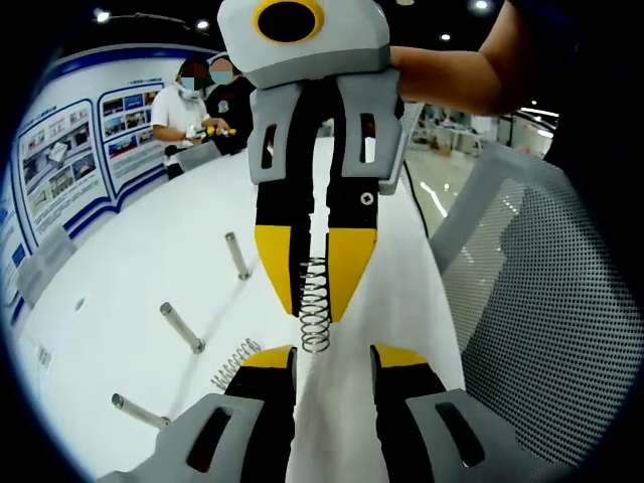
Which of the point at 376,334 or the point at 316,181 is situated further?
the point at 316,181

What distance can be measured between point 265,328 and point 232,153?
1.515 m

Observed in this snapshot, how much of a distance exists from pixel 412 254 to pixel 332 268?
0.621 ft

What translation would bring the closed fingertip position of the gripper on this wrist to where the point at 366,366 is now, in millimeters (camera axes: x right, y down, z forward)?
(25, 33, 28)

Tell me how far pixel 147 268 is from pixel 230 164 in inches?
31.85

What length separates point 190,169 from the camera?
1114 millimetres

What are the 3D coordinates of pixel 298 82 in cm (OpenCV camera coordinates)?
(-1.7, -9.0, 9.0)

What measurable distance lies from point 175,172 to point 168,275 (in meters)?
1.265

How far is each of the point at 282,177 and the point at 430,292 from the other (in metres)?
0.181

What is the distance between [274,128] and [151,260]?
1.148ft

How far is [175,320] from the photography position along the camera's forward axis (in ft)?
0.424

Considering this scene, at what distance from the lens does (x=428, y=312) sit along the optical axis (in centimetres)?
18.0

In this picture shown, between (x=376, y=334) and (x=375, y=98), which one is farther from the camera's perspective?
(x=376, y=334)

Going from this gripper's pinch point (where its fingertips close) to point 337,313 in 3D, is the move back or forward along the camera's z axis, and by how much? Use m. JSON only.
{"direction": "back", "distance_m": 0.018}

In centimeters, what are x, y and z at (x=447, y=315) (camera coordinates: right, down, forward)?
(11.2, 6.5, 17.3)

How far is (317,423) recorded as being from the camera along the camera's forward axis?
0.108 metres

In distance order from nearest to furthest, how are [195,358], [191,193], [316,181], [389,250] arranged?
[195,358]
[389,250]
[316,181]
[191,193]

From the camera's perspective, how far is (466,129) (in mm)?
4045

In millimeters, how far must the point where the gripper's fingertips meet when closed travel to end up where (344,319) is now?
69

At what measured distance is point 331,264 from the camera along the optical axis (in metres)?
0.093

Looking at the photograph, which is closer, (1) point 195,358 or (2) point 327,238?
(2) point 327,238

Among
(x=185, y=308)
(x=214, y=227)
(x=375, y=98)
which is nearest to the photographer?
(x=375, y=98)

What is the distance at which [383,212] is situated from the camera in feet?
1.137

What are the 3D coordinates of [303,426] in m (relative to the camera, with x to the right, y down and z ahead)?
(-0.018, 0.122, 0.106)

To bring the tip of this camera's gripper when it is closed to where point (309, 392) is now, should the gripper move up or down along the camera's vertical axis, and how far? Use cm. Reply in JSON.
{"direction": "down", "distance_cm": 4.8}

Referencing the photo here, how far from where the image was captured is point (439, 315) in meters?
0.175

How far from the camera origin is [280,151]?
0.097m
